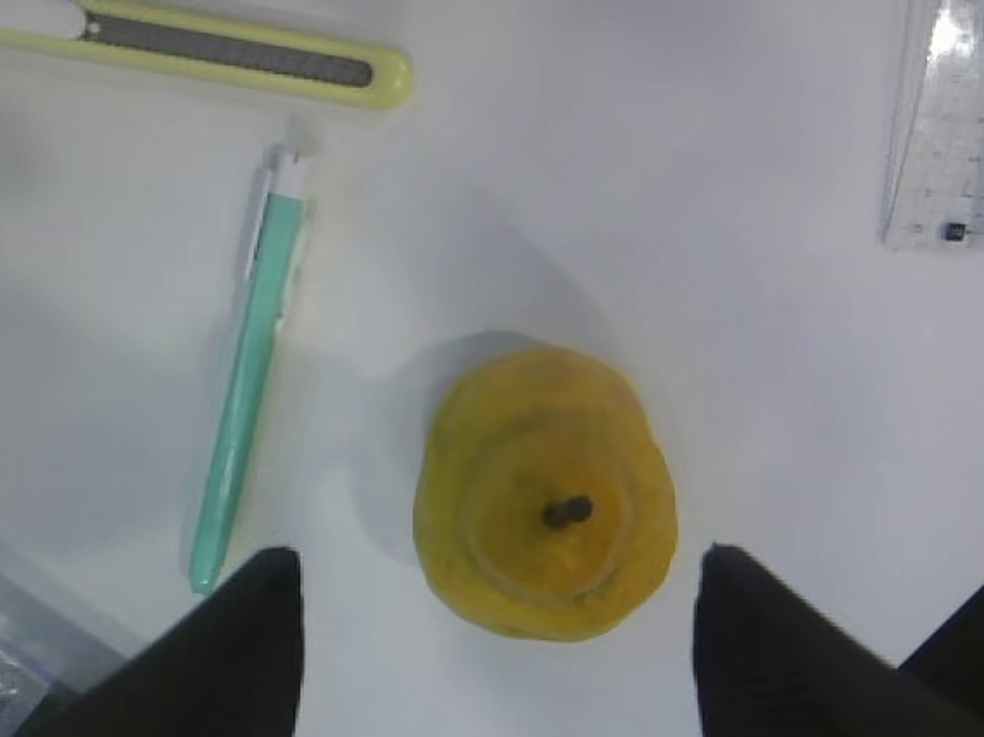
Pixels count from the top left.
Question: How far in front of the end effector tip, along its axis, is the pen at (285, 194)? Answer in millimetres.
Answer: Still 119 millimetres.

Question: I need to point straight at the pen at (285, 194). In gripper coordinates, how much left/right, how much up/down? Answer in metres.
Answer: The gripper should go 0.054 metres left and 0.041 metres up.

